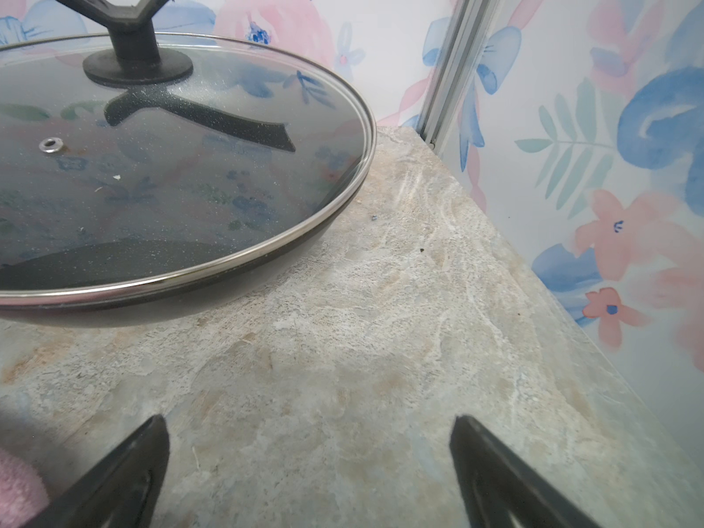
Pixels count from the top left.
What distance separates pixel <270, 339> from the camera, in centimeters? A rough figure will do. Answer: I'd estimate 20 centimeters.
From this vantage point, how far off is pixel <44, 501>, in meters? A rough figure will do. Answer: It's about 0.11 meters away.
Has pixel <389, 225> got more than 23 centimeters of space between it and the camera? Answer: Yes.
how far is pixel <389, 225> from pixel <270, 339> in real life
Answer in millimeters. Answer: The distance is about 166 millimeters.
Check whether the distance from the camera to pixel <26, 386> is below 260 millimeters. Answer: Yes.
